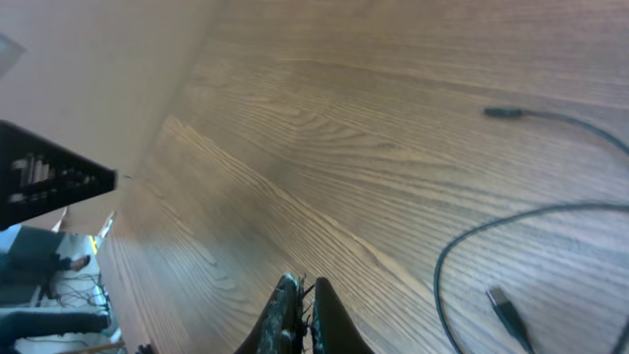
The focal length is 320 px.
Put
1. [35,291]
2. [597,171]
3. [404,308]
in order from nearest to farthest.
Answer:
[597,171], [404,308], [35,291]

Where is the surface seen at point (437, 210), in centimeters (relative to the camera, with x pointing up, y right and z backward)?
(-3.7, 13.3, -33.5)

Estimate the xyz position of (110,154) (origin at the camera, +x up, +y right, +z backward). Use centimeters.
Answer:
(5.4, -52.2, -82.1)

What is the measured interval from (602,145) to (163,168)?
77.8 centimetres

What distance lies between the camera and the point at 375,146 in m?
0.408

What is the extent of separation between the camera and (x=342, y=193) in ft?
1.370

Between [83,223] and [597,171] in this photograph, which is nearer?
[597,171]

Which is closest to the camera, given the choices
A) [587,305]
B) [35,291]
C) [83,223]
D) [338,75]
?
[587,305]

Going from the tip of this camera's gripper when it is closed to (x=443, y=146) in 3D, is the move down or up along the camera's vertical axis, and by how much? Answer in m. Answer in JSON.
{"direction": "up", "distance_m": 0.068}

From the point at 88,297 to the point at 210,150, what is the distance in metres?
2.738

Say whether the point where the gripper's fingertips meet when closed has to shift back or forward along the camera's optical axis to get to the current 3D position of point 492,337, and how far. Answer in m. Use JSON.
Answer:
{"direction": "forward", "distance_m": 0.177}

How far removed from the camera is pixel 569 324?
245 millimetres

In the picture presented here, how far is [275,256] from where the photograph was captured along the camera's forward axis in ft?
1.488

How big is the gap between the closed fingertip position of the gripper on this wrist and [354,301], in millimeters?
290

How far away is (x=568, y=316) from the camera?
9.72 inches

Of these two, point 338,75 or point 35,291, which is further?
point 35,291

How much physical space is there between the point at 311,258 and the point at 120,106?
2.216ft

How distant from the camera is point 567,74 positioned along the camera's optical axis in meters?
0.300

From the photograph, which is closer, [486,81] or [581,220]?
[581,220]

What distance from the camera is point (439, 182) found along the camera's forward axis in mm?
343

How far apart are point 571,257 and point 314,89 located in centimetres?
38.8

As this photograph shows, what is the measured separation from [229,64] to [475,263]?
25.16 inches

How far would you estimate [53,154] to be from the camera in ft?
0.698

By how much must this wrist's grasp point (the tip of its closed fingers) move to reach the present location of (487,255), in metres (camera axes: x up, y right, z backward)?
(-0.039, 0.163, -0.199)

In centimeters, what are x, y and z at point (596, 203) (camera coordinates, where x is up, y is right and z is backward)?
(-2.3, 23.3, -25.8)

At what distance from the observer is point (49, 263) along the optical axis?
3119 mm

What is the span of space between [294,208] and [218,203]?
184mm
